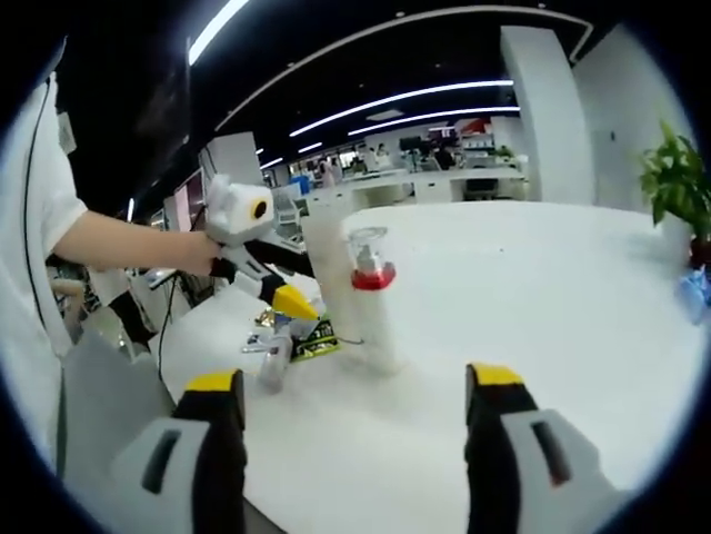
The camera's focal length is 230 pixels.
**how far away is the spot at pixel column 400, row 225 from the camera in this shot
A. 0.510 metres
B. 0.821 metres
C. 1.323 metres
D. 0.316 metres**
B

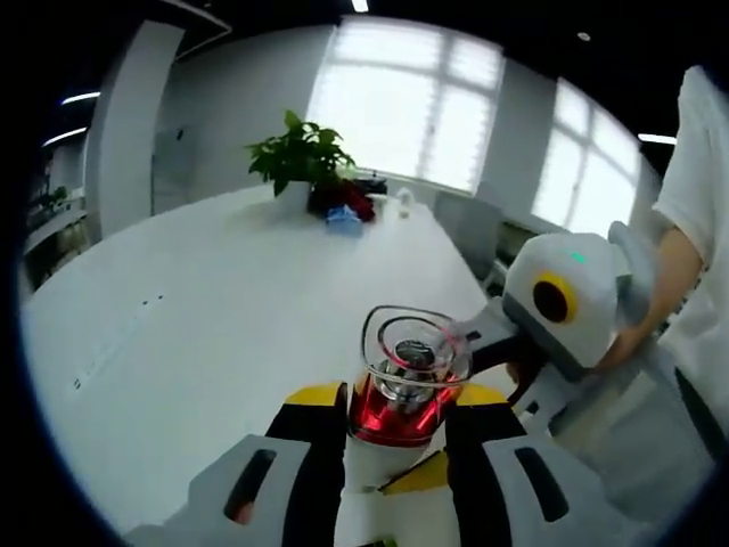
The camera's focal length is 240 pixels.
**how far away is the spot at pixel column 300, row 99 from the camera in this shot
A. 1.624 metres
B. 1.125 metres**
A

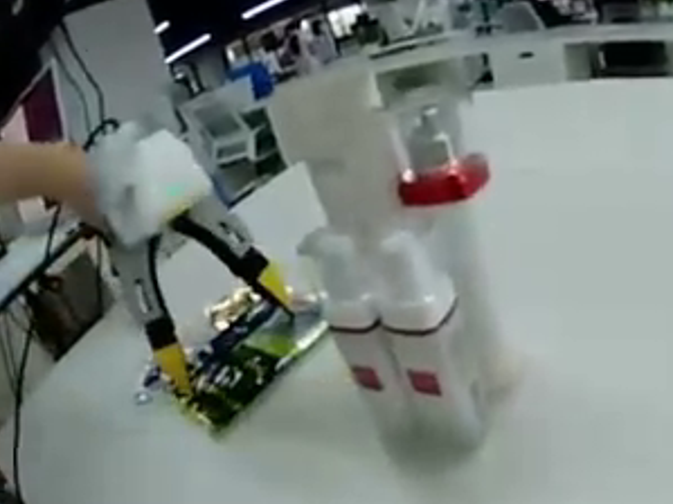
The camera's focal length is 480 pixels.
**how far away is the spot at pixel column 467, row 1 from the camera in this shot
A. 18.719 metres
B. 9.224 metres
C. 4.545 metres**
C

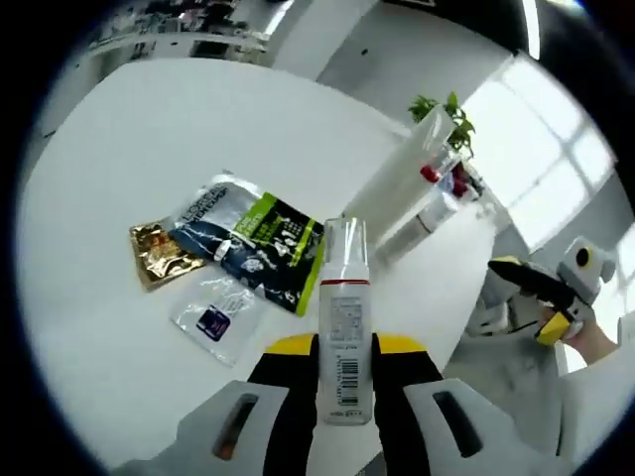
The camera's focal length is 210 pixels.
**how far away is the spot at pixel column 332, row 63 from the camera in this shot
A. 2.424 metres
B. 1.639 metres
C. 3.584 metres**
A

